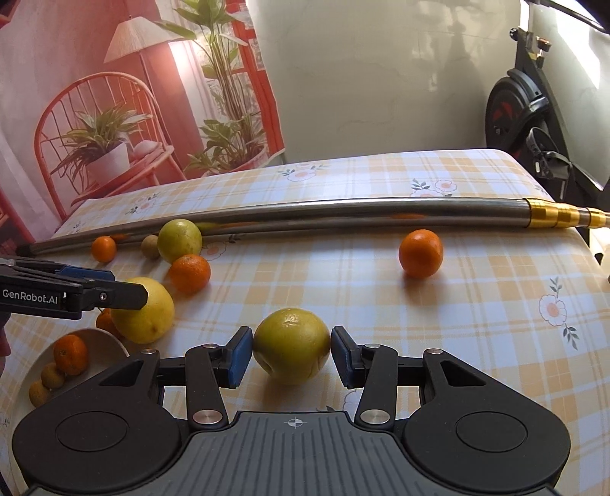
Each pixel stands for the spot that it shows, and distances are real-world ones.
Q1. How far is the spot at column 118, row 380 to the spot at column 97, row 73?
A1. 87.9 centimeters

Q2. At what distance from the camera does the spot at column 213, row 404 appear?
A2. 6.3 centimeters

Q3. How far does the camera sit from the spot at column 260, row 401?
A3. 16.9 centimeters

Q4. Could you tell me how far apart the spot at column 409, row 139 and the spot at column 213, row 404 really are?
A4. 141.4 centimeters

